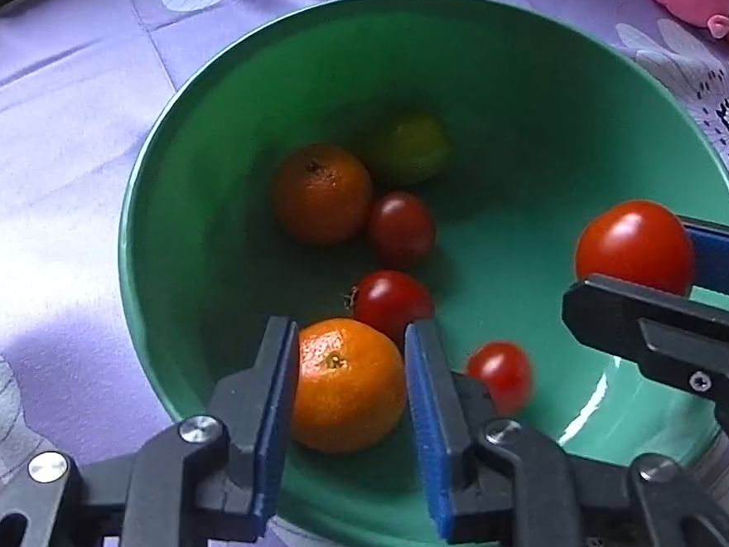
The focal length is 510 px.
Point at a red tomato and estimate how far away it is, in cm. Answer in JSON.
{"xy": [639, 243], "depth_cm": 10.4}
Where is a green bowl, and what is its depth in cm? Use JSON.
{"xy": [557, 127], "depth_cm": 21.3}
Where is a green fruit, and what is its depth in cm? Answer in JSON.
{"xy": [409, 149], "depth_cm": 21.7}
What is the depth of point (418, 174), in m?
0.221
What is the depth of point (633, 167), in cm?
19.1
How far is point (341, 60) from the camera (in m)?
0.206
